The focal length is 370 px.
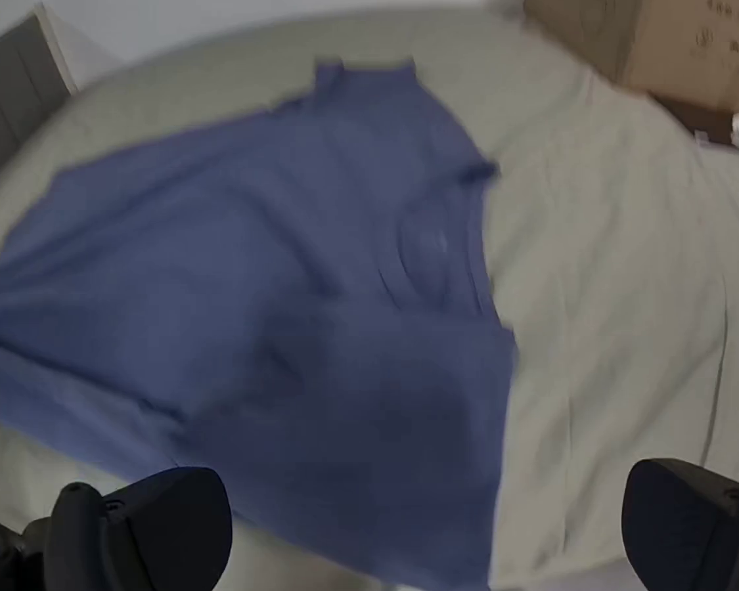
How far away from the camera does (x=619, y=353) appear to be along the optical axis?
22.0cm

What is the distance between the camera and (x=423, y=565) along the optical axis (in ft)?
0.533

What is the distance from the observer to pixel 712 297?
0.232 m

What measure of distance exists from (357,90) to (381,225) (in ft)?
0.905

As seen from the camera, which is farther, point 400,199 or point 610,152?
point 610,152

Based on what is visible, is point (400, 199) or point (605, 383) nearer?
point (605, 383)

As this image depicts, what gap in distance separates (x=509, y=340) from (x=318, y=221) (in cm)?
18.8

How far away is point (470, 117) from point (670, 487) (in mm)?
441

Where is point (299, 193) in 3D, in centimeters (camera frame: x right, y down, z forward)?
(-6.9, -9.7, 34.8)

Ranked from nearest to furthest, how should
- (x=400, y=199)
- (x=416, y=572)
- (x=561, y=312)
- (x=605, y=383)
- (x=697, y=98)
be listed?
(x=416, y=572) → (x=605, y=383) → (x=561, y=312) → (x=400, y=199) → (x=697, y=98)

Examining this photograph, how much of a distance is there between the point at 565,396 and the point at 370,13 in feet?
3.319

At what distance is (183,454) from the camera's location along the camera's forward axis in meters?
0.206

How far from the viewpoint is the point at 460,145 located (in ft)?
1.213

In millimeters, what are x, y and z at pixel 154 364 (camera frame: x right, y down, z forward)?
(-160, 50, 247)

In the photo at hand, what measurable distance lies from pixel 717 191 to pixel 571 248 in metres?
0.268

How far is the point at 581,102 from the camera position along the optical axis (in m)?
0.429

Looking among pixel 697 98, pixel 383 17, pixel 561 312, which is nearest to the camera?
pixel 561 312

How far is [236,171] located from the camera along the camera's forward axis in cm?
38.7

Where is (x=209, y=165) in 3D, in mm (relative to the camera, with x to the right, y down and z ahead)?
(-192, -152, 405)

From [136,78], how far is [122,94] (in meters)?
0.117

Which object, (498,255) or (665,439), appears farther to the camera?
(498,255)

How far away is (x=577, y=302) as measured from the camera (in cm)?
24.9

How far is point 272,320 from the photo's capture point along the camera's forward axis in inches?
10.42
